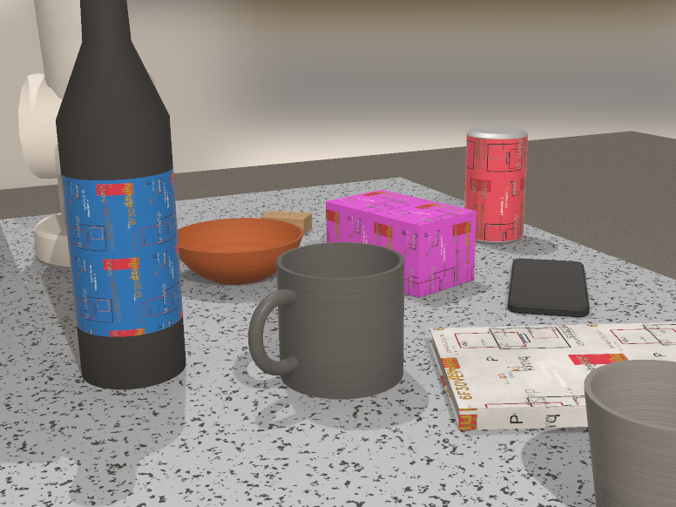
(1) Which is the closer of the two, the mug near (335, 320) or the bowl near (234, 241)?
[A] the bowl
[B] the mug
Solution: B
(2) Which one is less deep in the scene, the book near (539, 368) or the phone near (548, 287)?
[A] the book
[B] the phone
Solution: A
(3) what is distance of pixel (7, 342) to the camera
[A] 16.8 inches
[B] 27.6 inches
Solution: B
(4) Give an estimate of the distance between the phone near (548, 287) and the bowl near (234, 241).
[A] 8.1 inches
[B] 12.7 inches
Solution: B
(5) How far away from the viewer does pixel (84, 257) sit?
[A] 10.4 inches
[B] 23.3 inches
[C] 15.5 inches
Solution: B
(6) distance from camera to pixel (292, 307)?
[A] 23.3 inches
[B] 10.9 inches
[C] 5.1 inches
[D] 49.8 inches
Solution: A
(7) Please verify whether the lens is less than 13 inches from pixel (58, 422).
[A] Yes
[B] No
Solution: B
